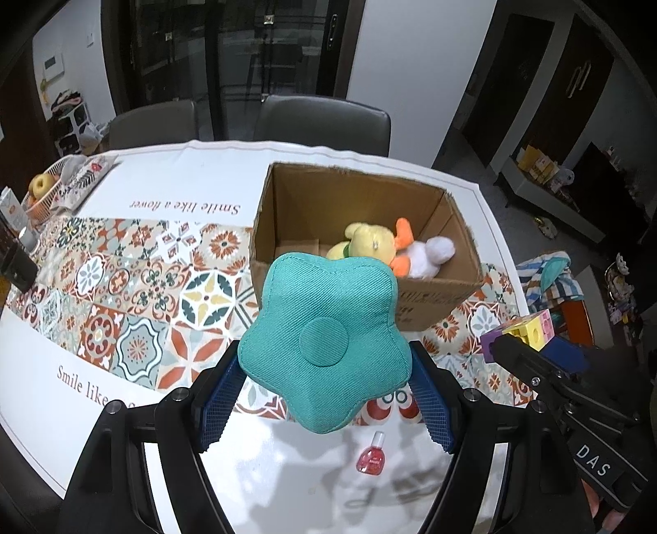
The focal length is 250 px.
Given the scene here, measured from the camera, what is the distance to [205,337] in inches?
12.46

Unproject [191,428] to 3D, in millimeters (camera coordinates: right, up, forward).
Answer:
(-43, -49, 61)

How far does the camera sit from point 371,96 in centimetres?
109.0

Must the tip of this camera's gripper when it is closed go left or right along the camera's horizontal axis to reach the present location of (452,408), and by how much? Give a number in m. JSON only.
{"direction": "right", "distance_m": 0.041}

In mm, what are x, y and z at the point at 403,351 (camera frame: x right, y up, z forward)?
(33, -32, 98)

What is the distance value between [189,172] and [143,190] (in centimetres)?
12.1

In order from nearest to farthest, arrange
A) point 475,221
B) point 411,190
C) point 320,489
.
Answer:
1. point 320,489
2. point 411,190
3. point 475,221

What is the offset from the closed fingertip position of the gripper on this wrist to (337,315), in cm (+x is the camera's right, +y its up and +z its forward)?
(0.5, 1.9, -3.3)

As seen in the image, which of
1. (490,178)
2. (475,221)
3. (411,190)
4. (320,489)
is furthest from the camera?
(490,178)

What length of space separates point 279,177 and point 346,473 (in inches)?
15.03

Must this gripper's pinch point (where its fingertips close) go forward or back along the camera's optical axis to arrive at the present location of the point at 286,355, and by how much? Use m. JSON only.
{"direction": "back", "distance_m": 0.036}

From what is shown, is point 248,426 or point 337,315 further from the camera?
point 248,426

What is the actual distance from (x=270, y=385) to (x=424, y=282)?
17.4cm

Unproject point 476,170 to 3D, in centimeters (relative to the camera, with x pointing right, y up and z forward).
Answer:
(155.0, 105.3, 208.6)

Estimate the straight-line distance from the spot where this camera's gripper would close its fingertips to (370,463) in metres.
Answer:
0.231

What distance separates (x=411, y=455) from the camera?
260 mm

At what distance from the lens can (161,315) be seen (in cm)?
32.1

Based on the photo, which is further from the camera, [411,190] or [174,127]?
[174,127]

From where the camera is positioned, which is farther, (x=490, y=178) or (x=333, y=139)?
(x=490, y=178)

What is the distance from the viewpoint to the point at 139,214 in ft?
1.371

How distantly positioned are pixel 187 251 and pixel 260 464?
35.0 cm

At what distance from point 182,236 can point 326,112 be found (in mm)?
496

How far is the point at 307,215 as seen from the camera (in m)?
0.350

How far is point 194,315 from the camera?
0.331m

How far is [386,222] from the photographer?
0.356m

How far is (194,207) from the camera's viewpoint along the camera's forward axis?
1.471 ft

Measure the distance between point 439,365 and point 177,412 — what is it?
360mm
